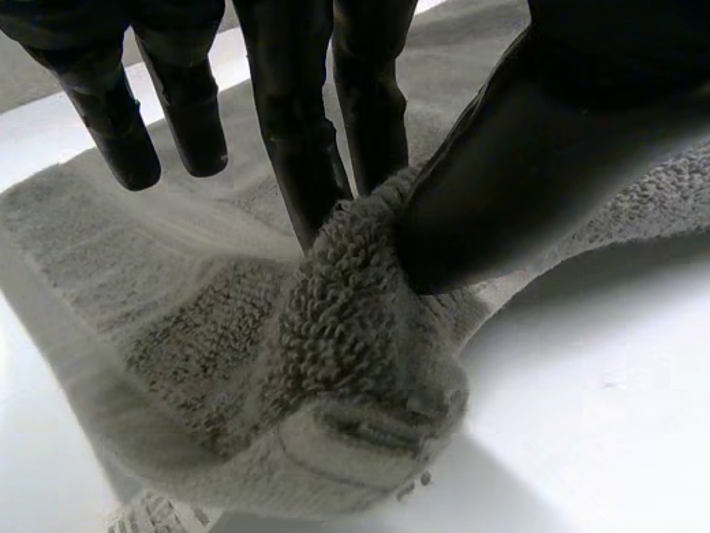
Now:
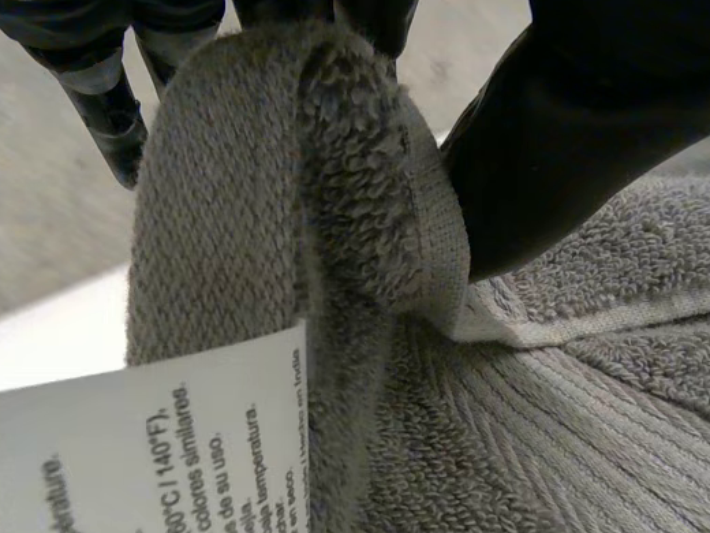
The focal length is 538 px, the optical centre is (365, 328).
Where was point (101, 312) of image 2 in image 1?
[25, 132]
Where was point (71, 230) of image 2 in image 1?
out of view
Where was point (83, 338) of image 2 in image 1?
[10, 150]
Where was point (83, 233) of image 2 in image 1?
[7, 63]
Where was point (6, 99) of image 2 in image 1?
out of view
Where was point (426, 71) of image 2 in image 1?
out of view
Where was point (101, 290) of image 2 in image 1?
[27, 115]
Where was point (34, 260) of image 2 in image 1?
out of view
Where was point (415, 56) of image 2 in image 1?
out of view
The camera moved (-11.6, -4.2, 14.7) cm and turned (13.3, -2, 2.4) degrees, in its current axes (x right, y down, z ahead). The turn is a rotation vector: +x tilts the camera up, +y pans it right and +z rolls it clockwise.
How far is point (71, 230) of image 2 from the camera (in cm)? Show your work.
In image 1: out of view, so can't triangulate
Depth by eye ≈ 49.3 cm
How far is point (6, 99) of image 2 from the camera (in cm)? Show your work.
In image 1: out of view, so can't triangulate
Depth by eye ≈ 44.0 cm
